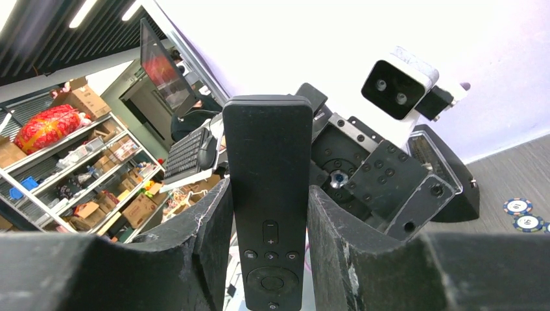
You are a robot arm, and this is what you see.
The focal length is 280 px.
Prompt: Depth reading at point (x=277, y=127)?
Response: about 12 centimeters

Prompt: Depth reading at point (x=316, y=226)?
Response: about 10 centimeters

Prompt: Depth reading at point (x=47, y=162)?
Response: about 313 centimeters

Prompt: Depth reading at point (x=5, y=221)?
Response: about 314 centimeters

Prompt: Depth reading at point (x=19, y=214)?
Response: about 285 centimeters

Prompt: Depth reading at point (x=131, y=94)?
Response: about 463 centimeters

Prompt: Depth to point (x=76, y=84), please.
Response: about 356 centimeters

